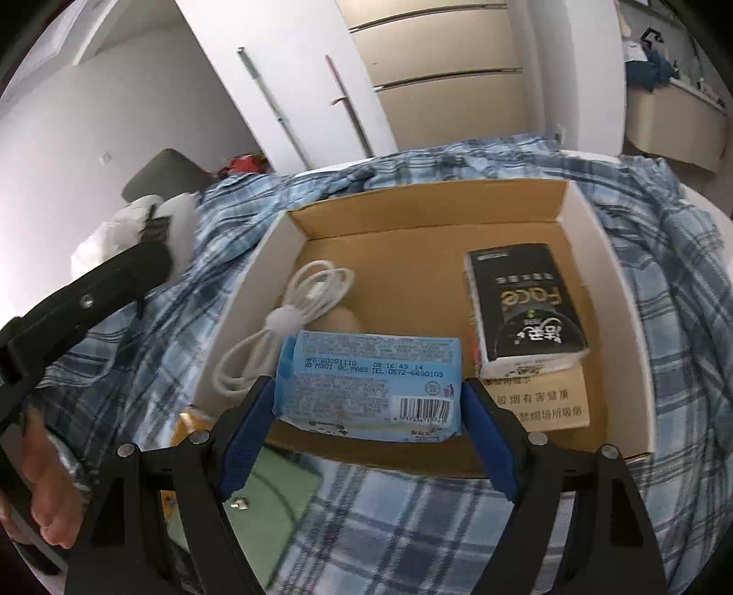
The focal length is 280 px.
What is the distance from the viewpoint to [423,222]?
21.5 cm

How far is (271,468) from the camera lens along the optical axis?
5.26 inches

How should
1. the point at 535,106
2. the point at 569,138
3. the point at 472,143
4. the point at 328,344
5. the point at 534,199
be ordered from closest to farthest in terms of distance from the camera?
the point at 328,344 < the point at 534,199 < the point at 472,143 < the point at 569,138 < the point at 535,106

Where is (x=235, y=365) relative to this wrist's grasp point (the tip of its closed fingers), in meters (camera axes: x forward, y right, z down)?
(0.025, -0.079, -0.001)

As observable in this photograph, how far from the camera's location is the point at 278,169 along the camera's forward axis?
1.668 m

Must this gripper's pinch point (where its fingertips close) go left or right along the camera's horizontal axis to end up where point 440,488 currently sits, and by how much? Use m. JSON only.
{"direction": "right", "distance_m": 0.036}

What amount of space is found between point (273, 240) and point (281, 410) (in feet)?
0.521

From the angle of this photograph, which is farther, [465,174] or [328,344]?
[465,174]

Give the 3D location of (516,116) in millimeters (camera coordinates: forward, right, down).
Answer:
(717, 527, -661)

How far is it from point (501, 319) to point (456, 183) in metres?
0.121

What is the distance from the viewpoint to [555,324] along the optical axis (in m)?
0.097

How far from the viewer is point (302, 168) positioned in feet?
5.352

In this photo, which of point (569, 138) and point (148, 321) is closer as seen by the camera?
point (148, 321)

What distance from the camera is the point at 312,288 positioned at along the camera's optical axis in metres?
0.185

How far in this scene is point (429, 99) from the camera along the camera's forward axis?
75.8 centimetres

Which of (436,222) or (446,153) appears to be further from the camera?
(446,153)

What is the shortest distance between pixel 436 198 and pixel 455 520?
207 millimetres

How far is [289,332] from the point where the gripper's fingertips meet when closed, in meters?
0.057

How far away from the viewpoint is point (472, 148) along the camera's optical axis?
10.64 inches

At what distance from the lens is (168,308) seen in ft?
0.866

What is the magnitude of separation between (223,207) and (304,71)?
1.317 m

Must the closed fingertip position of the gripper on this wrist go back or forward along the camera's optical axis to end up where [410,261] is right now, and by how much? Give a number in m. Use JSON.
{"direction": "forward", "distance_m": 0.075}

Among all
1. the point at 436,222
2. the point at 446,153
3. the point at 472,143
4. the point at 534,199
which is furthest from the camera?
the point at 472,143

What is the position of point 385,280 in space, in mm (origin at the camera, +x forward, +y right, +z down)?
(201, 14, -18)

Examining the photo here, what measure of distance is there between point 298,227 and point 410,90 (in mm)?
855

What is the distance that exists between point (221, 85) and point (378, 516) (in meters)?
3.714

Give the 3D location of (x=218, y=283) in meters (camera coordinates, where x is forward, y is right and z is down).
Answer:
(0.282, -0.163, -0.025)
